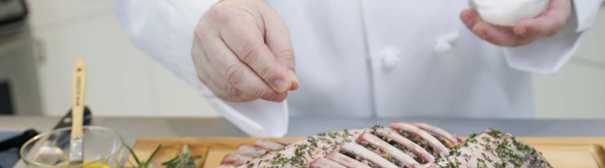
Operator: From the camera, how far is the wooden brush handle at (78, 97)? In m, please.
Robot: 1.24 m
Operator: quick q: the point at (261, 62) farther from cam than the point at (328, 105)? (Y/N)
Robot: N
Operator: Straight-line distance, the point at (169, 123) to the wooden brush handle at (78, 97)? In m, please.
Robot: 0.17 m
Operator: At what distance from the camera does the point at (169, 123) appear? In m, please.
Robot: 1.37 m
